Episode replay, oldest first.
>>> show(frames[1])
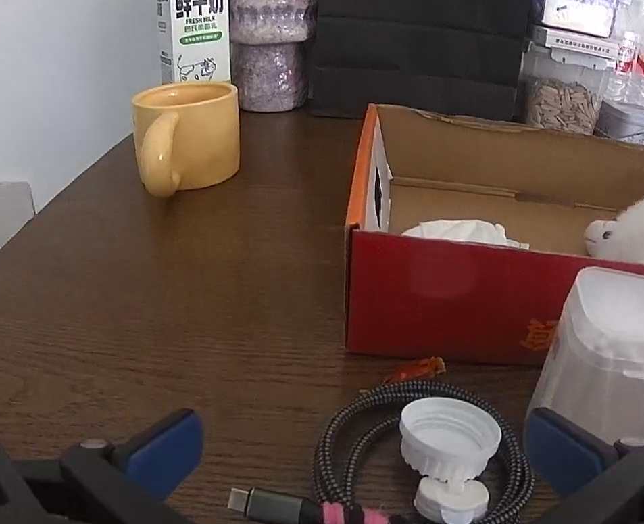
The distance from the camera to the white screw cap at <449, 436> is 185 millimeters.
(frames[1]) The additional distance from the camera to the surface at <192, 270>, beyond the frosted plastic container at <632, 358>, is 175 millimeters.
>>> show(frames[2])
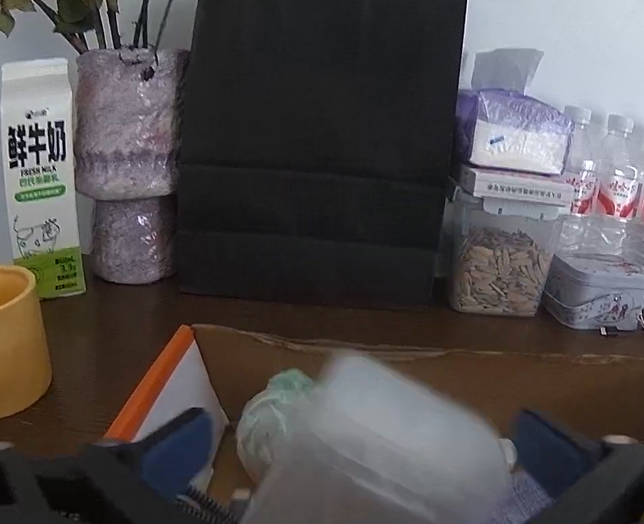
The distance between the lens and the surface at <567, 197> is 415 millimeters.
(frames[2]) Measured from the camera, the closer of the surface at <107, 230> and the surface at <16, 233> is the surface at <16, 233>.
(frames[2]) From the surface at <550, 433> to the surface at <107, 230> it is 480 millimeters.
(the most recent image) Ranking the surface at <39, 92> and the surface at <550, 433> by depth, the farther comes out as the surface at <39, 92>.
